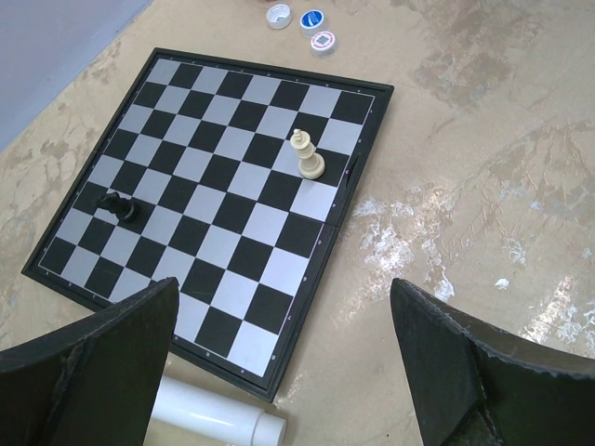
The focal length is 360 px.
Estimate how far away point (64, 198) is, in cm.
41.3
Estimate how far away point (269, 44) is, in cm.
44.9
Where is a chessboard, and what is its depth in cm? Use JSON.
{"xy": [230, 222], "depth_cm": 35.2}
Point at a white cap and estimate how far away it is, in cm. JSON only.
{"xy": [323, 44], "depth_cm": 41.5}
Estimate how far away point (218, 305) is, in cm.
32.7
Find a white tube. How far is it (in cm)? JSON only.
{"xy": [191, 408], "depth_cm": 29.3}
